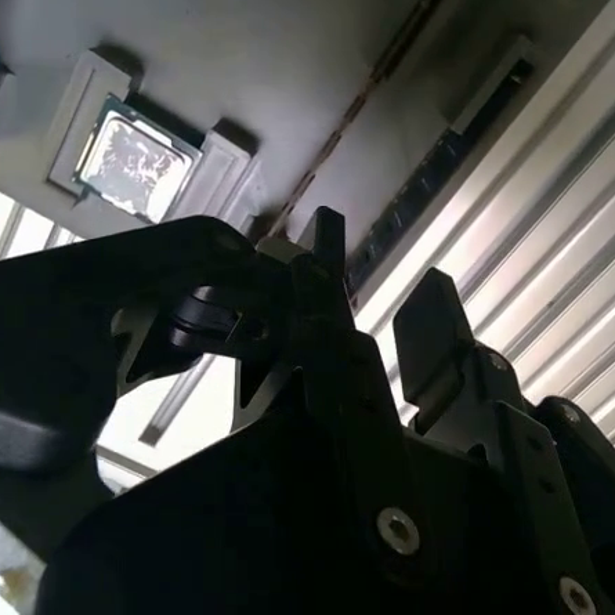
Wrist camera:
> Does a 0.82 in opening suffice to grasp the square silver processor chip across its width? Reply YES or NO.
NO
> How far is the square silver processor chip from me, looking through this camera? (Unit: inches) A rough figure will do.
About 8 in
